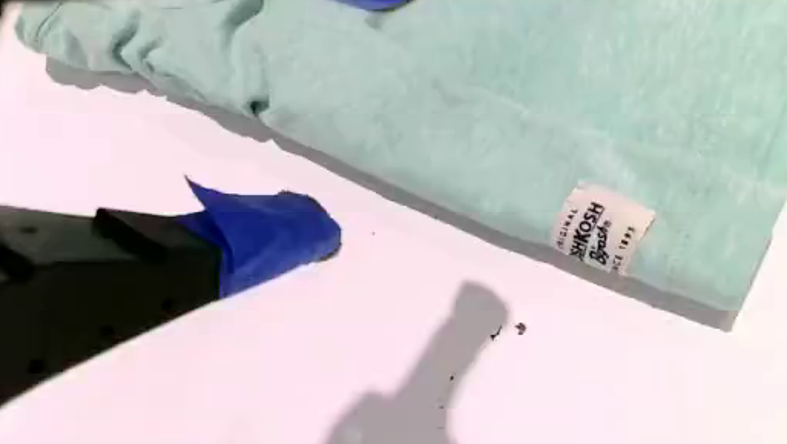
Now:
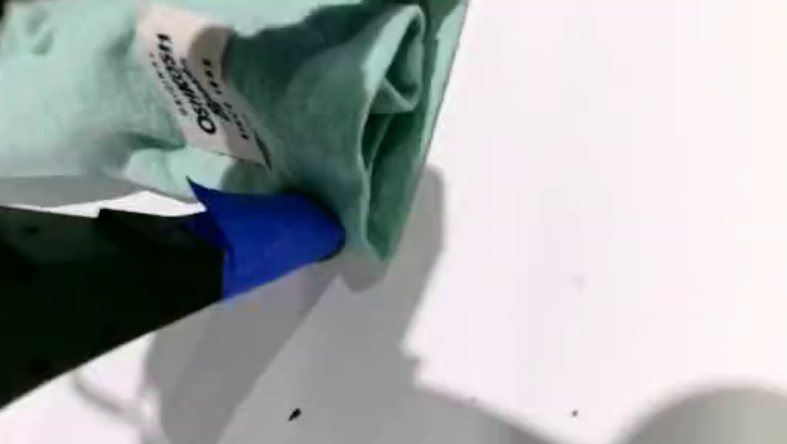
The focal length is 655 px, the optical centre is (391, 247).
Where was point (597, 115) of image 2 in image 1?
out of view
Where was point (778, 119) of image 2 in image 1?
out of view
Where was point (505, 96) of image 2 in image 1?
out of view
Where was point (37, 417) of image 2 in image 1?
[401, 300]
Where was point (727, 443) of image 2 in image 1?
out of view
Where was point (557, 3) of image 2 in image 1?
out of view
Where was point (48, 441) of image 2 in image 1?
[413, 321]
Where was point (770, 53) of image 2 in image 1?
out of view
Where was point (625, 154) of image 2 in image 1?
out of view
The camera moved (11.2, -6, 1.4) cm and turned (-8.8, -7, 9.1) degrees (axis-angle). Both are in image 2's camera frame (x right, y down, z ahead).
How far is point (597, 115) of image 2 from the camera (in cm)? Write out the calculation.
Same point in image 1: out of view, so can't triangulate
Depth by eye ~ 8.8 cm
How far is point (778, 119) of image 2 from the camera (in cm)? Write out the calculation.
Same point in image 1: out of view, so can't triangulate
Depth by eye ~ 7.8 cm
